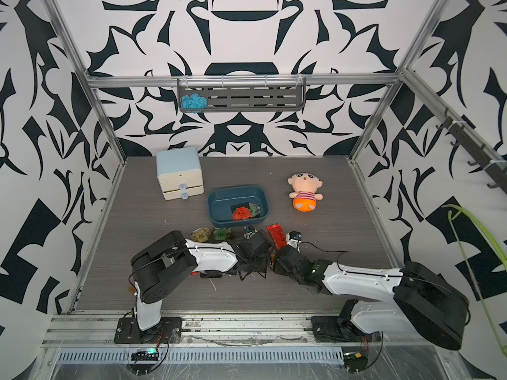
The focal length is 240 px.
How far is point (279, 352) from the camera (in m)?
0.723
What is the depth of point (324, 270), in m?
0.626
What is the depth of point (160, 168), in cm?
97.0
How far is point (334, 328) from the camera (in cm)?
75.0
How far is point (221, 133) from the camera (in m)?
1.159
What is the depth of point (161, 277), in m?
0.474
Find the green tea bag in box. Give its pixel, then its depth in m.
(255, 209), 1.026 m
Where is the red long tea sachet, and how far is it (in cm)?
(276, 233), 95.2 cm
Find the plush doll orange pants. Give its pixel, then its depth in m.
(304, 196), 1.006 m
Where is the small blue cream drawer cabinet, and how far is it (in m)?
(180, 174), 0.968 m
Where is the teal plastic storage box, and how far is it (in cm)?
(221, 200), 105.3 cm
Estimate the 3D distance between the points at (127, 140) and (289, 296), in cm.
97.3
